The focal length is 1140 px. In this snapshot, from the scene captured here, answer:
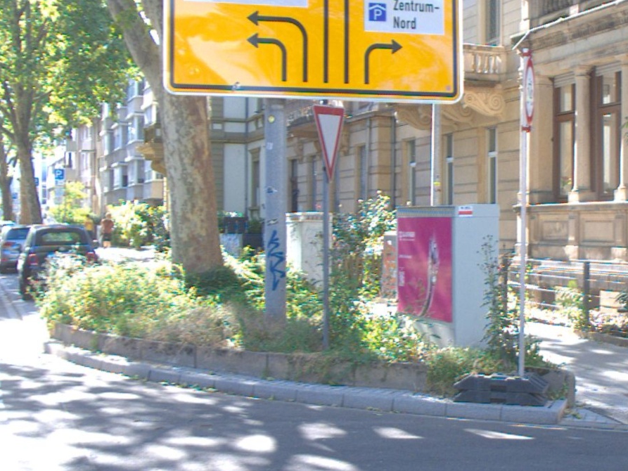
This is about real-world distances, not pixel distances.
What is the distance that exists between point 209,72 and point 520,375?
496 centimetres

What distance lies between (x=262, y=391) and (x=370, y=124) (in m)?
24.3

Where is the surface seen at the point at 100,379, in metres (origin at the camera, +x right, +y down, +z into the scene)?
(-2.17, 1.42, 12.06)

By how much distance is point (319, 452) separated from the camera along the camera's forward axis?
808 centimetres

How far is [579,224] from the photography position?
1834cm

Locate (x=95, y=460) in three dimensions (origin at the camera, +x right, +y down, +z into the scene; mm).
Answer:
(-1427, 1413, 7728)

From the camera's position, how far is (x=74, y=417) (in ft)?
31.0

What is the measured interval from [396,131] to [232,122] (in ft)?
54.5

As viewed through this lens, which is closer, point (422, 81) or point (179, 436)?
point (179, 436)

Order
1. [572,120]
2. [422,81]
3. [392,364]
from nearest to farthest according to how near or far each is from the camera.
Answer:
[392,364] → [422,81] → [572,120]

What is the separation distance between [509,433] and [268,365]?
10.7 feet

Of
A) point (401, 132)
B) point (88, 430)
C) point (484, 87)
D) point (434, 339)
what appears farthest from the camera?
point (401, 132)

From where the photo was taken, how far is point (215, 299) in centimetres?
1323

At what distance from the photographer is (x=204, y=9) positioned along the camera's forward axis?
12734 millimetres

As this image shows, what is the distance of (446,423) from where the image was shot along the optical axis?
936 cm

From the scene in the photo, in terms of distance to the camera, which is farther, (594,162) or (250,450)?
(594,162)

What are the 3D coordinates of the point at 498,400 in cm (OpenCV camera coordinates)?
(163, 140, 1001)

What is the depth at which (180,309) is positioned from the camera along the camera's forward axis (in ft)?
49.6

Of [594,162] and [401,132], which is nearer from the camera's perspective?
[594,162]

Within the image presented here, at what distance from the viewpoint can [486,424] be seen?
9.39 m

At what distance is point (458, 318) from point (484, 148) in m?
17.7

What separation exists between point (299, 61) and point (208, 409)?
4469 mm

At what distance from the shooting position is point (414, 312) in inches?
495
